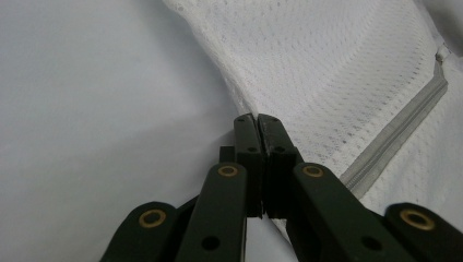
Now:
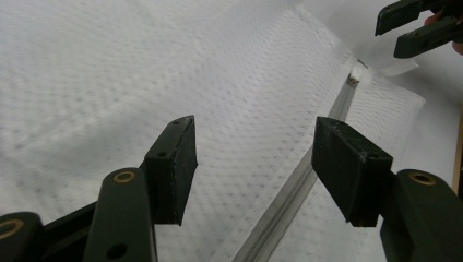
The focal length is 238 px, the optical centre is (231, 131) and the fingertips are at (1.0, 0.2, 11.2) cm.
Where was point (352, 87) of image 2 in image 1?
[439, 63]
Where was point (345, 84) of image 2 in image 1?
[435, 59]
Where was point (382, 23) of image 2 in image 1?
out of view
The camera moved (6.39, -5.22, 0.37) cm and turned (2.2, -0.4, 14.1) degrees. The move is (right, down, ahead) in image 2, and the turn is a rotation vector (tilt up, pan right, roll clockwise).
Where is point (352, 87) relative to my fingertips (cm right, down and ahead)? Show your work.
Same point in image 1: (439, 63)
Lens distortion: small
Without the rotation = (439, 63) rotated by (-2.2, 0.4, -14.1) degrees = (417, 24)
Parallax in x = 417 - 352 = 65 px
Pixels from centre = 417 - 231 = 186 px
Depth = (focal length * move right - pixels from centre * move ahead) / parallax = (238 * 6.39 - 186 * 0.37) / 65 = (1520.82 - 68.82) / 65 = 1452 / 65 = 22.3 cm
Right of the camera = (x - centre x) * depth / focal length = (352 - 231) * 22.3 / 238 = 11.3 cm
Down from the camera = (y - centre y) * depth / focal length = (87 - 131) * 22.3 / 238 = -4.1 cm
From the fingertips = (right, down, depth) - fingertips = (11.3, -4.1, 22.3) - (1.0, 0.2, 11.2) = (10.3, -4.3, 11.1) cm
Between the fingers? no
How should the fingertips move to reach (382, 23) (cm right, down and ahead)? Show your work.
Same point in image 1: out of view, so can't triangulate
Depth by eye ≈ 21.8 cm
Right of the camera ≈ 14.0 cm
Down from the camera ≈ -10.0 cm
From the fingertips = (right, down, depth) - fingertips = (14.0, -10.0, 21.8) - (1.0, 0.2, 11.2) = (13.0, -10.2, 10.6) cm
Between the fingers? no
